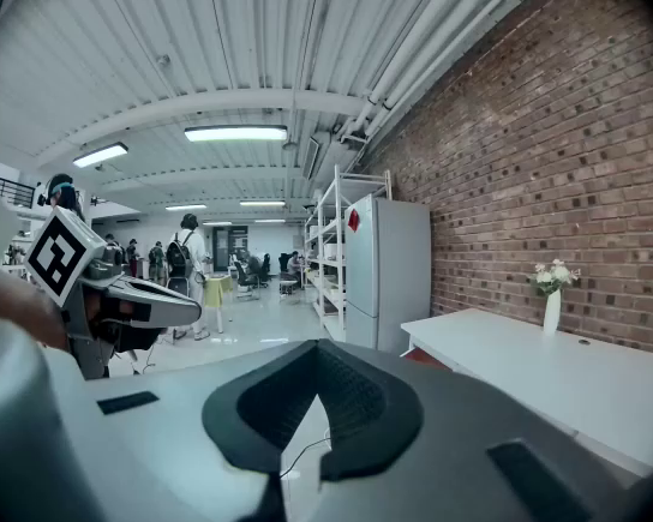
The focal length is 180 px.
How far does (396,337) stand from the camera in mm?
1293

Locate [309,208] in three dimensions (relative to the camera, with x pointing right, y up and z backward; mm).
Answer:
(-382, 1171, -3928)

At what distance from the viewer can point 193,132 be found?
150.1cm

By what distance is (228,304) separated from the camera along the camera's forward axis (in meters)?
3.750

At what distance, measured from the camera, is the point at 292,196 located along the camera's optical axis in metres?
4.814

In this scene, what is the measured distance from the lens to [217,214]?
4540 mm

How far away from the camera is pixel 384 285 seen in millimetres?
1239

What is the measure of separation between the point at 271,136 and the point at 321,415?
276.9cm

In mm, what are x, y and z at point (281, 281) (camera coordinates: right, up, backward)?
(-1138, -520, -4514)

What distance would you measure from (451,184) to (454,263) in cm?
59.1

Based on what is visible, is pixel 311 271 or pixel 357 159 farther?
pixel 311 271

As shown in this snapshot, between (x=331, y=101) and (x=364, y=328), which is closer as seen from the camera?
(x=364, y=328)

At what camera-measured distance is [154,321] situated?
0.149m

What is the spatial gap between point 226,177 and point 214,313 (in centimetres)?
280.7

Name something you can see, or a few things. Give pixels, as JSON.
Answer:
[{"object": "desk", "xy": [558, 378]}]

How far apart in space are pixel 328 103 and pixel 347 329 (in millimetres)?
2408

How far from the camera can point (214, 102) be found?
4.417 ft
